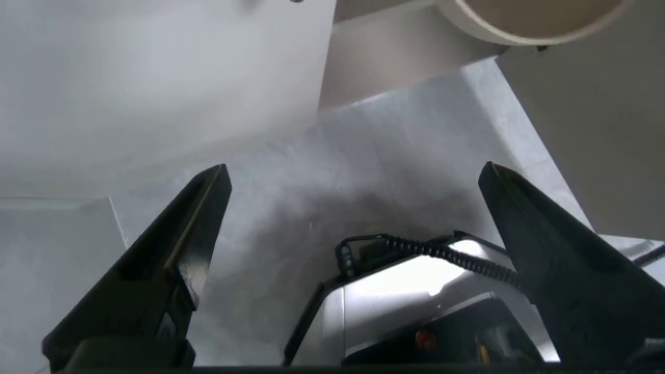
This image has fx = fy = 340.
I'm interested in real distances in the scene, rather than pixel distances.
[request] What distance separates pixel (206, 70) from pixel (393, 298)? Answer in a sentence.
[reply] Pixel (206, 70) and pixel (393, 298) are 40.2 cm apart.
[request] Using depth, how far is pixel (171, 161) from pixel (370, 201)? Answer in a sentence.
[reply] In the real scene, pixel (171, 161) and pixel (370, 201) are separated by 40.5 cm, point to point.
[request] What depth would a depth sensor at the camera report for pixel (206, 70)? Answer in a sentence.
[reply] The distance from the camera to pixel (206, 70) comes out to 27.3 cm.
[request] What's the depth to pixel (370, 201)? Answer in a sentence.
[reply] Seen from the camera, pixel (370, 201) lies at a depth of 74.8 cm.
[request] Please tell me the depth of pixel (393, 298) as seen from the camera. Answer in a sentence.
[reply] From where the picture was taken, pixel (393, 298) is about 51.1 cm away.
